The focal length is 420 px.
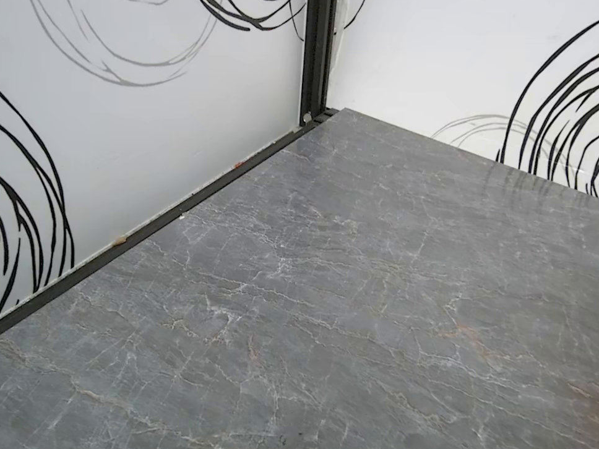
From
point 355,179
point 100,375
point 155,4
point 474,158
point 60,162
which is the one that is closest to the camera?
point 100,375

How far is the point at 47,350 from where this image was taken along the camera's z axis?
0.270 metres

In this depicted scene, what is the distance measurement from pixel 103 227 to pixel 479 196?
395mm

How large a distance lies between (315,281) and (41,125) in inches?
9.62

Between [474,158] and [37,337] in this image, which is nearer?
[37,337]

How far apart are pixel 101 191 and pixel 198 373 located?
0.216 metres

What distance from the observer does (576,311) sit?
337 millimetres

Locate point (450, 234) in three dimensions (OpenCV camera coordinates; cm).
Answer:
(14.8, 1.1, 40.5)

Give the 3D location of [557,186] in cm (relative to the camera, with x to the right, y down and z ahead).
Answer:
(30.4, -4.0, 49.2)

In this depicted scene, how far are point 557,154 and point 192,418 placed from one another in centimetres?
51.5

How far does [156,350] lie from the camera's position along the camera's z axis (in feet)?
0.908

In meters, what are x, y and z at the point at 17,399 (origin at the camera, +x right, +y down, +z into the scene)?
(-0.170, 0.099, 0.243)

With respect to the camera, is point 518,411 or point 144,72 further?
point 144,72

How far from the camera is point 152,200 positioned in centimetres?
45.6

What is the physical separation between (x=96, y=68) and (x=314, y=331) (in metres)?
0.271

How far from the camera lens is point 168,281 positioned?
1.073ft

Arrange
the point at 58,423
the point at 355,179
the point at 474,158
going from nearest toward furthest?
1. the point at 58,423
2. the point at 355,179
3. the point at 474,158

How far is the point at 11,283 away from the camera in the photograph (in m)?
0.350

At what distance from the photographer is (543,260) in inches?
15.15

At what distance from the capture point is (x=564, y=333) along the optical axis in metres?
0.317

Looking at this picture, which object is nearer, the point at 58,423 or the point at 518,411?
the point at 58,423

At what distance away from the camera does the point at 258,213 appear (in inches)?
15.95

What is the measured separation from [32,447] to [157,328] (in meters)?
0.096
